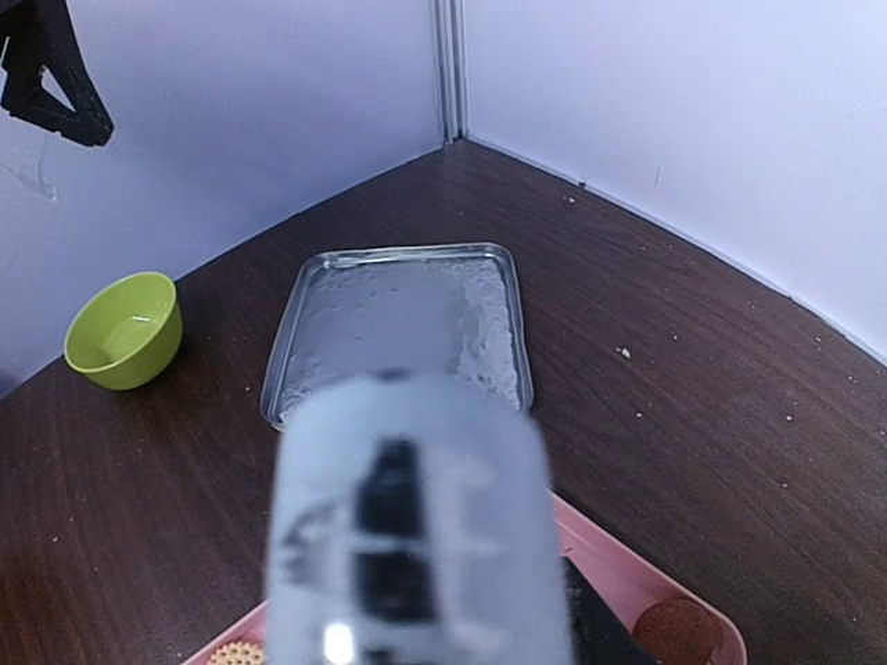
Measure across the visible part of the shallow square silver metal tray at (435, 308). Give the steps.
Real span ≈ 19.3 cm
Edges: (274, 342), (521, 323)
Span in the image = √((521 − 274)² + (342 − 323)²) = 248 px
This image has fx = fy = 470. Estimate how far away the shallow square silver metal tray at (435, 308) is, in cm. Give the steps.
Depth = focal length × real span ÷ span in the image = 470 × 19.3 ÷ 248 = 36.6 cm
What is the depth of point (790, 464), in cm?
25.5
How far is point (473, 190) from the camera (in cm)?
50.4
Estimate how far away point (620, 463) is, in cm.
27.3
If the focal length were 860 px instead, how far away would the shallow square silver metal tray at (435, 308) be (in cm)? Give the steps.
Depth = focal length × real span ÷ span in the image = 860 × 19.3 ÷ 248 = 66.9 cm
